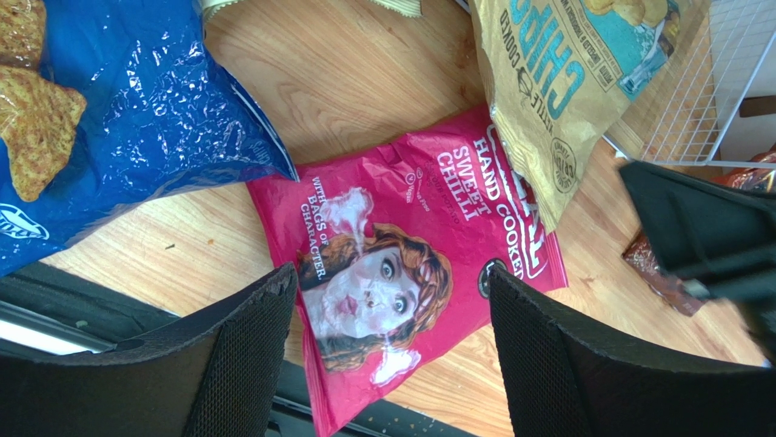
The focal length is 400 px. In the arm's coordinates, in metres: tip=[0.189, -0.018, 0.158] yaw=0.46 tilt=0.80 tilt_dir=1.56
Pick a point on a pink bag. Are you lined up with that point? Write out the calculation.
Pink bag: at (401, 264)
Going straight down, the gripper lands at: (318, 223)
Error right in the picture ≈ 0.056 m
Error up in the picture ≈ -0.032 m
Picture right, in the arm's axes = (cos(yaw), sin(yaw)) = (cos(0.46), sin(0.46)) = (0.896, 0.444)
Picture up, in the arm's axes = (-sin(yaw), cos(yaw)) = (-0.444, 0.896)
Move = error right × picture right + error up × picture up = 0.056 × (0.896, 0.444) + (-0.032) × (-0.444, 0.896) = (0.064, -0.004) m
Goal = tip + move = (0.189, -0.018) + (0.064, -0.004) = (0.253, -0.022) m
Length of the move = √(0.064² + (-0.004)²) = 0.064 m
Lined up (within 0.02 m)? 0.064 ≥ 0.02, so no
